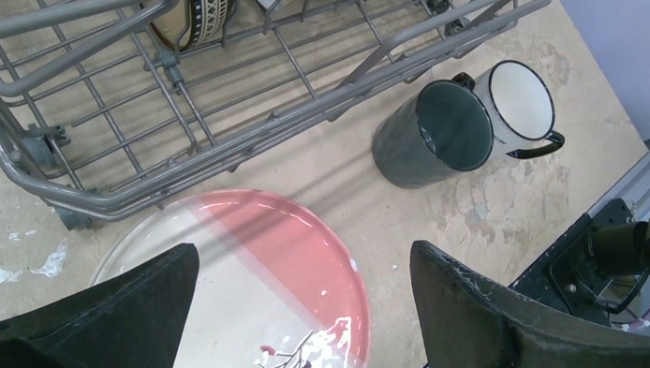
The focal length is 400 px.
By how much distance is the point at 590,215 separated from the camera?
55.0 cm

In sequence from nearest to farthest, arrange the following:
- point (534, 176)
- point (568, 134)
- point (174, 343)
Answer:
point (174, 343) → point (534, 176) → point (568, 134)

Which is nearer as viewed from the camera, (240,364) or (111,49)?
(240,364)

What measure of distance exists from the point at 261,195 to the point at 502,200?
1.035ft

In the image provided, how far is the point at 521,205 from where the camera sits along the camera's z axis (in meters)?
0.502

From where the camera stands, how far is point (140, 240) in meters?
0.285

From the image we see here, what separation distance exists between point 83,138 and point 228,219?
0.135m

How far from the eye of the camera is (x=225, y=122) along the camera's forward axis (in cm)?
37.3

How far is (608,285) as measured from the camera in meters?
0.503

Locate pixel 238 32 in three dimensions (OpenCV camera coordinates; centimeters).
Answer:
(-8.3, -14.5, 38.3)

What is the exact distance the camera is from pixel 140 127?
0.340 metres

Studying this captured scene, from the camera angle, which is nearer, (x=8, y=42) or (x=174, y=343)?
(x=174, y=343)

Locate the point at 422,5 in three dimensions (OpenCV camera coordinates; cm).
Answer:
(11.6, -21.3, 47.7)

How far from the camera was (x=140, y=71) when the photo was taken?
1.151 feet

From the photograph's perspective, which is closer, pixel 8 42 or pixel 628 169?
pixel 8 42

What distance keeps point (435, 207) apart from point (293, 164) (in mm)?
169

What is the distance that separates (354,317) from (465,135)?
0.702ft

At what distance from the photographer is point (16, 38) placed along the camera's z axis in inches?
12.62

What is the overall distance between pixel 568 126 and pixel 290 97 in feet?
1.404

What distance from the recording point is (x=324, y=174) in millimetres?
403

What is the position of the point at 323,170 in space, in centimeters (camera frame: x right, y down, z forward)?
(-0.2, -1.3, 40.3)

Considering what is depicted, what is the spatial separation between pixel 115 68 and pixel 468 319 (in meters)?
0.355

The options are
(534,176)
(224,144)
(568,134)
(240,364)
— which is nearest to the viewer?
(224,144)
